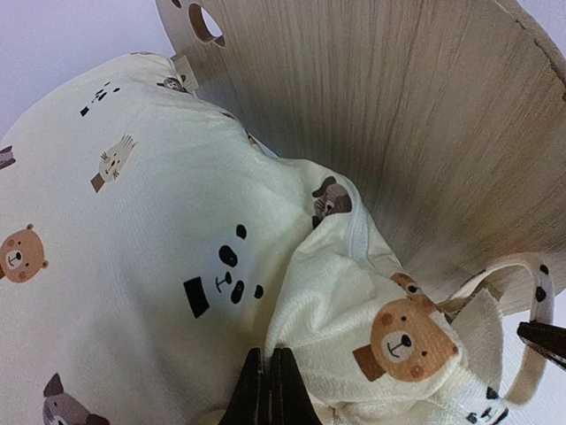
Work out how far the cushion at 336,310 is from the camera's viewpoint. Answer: About 9 cm
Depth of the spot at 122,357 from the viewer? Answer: About 9 cm
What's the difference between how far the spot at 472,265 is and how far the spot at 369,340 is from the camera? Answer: About 7 cm
